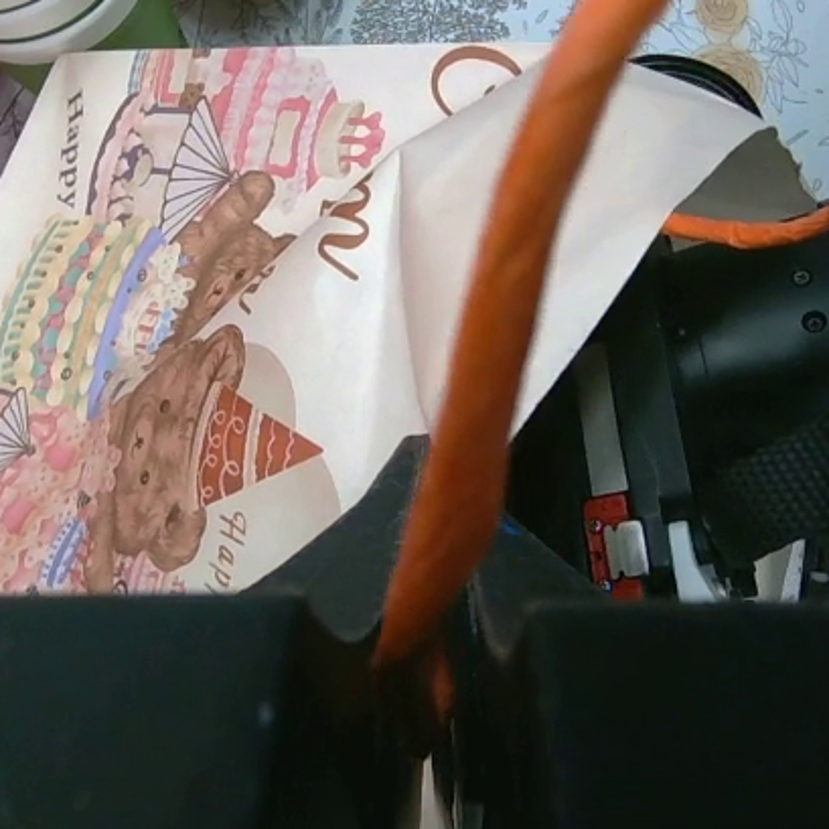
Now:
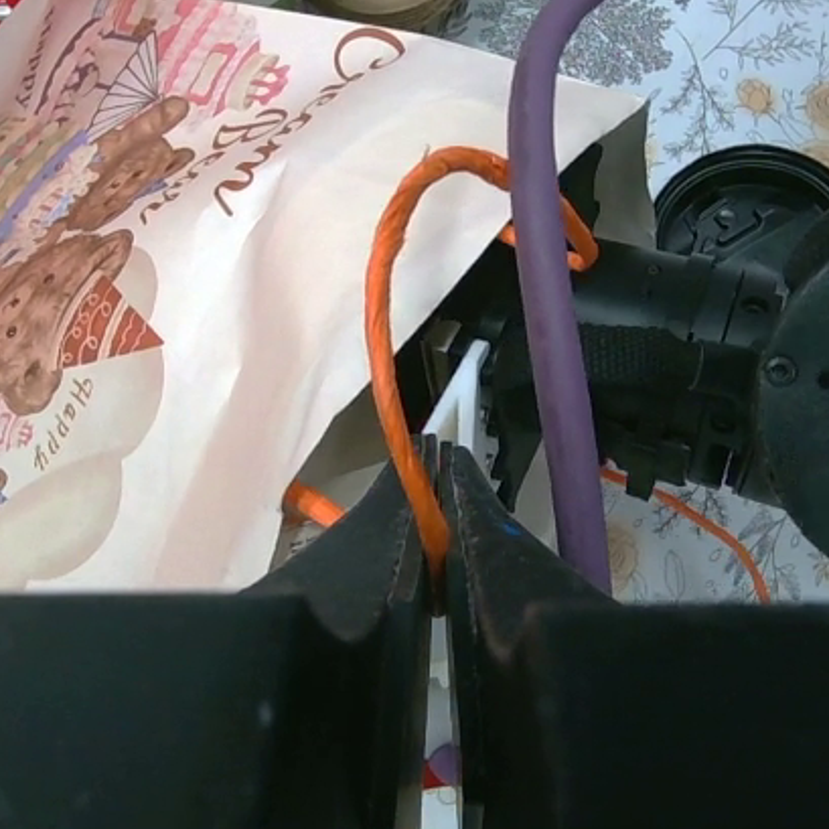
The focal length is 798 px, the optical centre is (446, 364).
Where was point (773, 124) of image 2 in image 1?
[665, 33]
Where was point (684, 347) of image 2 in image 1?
moved
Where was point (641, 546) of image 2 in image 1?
hidden
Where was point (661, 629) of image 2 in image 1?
on the gripper
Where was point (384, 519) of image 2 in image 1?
on the gripper
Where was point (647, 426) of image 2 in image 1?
moved
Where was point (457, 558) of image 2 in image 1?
on the gripper
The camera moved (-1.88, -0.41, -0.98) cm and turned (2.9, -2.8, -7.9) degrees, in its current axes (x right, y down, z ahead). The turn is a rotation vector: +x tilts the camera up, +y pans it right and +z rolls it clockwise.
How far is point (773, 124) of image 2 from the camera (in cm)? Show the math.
Match in image 1: (665, 33)
Lens distortion: small
Without the rotation = (665, 33) rotated by (-2.9, 2.8, 7.9) degrees = (744, 110)
Parallax in x = 744 - 773 = -29 px
Pixels from centre = 744 - 446 = 298 px
Depth = (focal length * move right - pixels from centre * move ahead) / parallax = (798 * (-1.88) - 298 * (-0.98)) / (-29) = (-1500.24 - (-292.04)) / (-29) = -1208.2 / (-29) = 41.7 cm
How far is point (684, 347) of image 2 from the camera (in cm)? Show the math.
Match in image 1: it moved, so can't triangulate
Estimated depth: about 18.4 cm
